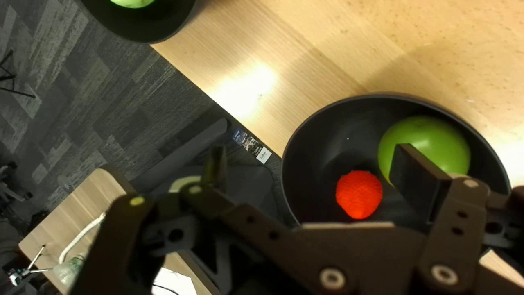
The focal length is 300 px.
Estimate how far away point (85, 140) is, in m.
2.082
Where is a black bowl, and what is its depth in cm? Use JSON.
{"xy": [332, 148], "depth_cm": 30.1}
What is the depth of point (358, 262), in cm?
8.2
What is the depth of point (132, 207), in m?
0.102
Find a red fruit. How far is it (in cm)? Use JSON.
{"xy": [359, 185], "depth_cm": 29.0}
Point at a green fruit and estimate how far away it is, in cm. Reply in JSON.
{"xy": [424, 131], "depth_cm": 21.6}
